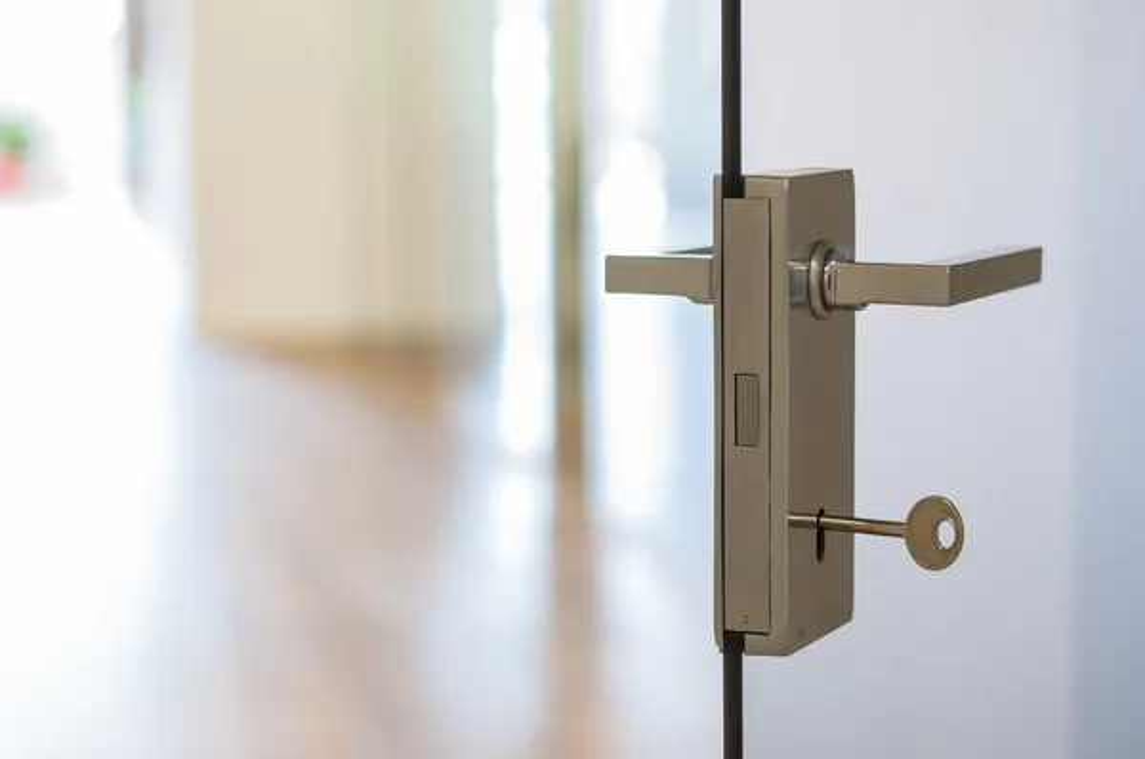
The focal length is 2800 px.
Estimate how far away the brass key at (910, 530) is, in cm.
80.5
